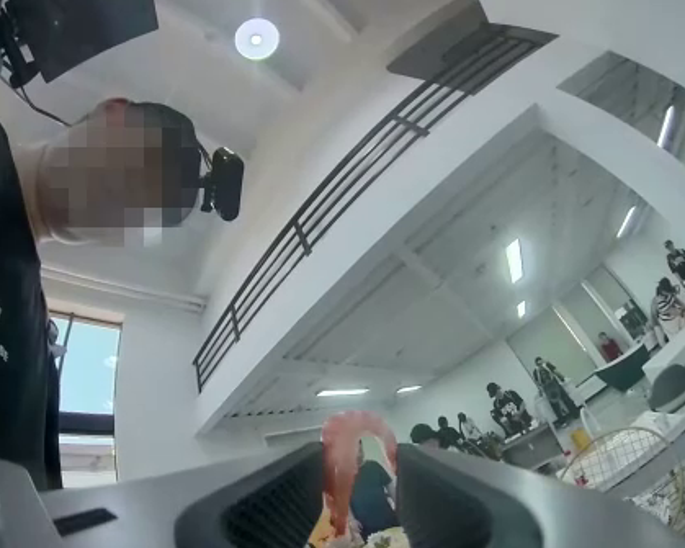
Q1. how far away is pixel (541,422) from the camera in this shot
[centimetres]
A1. 217.9

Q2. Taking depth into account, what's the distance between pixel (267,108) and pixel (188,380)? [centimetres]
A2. 456.6

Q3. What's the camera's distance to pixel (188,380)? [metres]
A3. 3.420

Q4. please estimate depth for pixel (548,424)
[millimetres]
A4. 2103

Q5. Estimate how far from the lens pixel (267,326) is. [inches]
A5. 89.9

